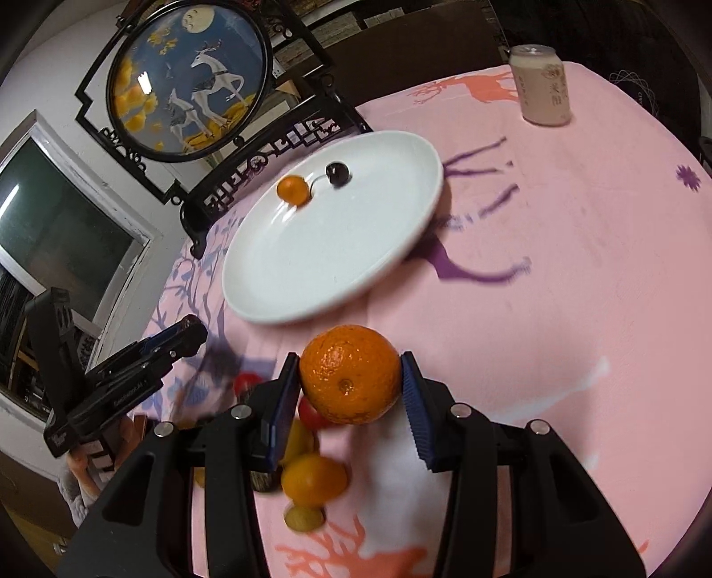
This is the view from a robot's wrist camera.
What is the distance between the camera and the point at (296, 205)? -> 32.7 cm.
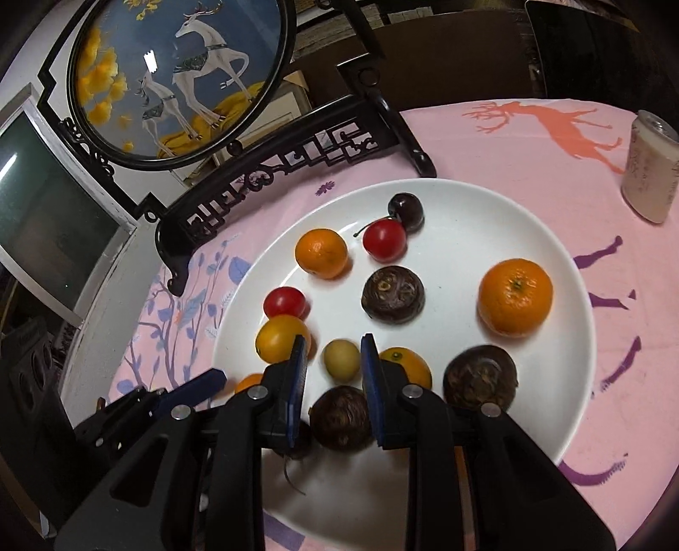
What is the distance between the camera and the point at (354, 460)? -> 12.5 cm.
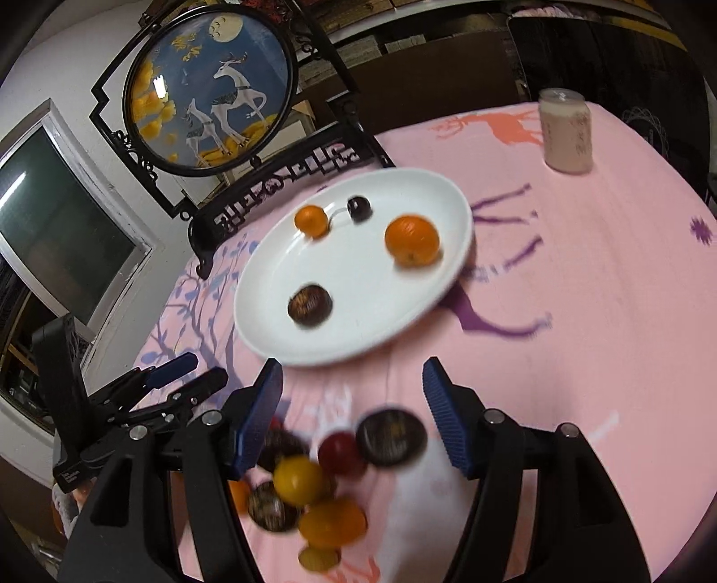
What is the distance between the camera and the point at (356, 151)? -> 41.5 cm.
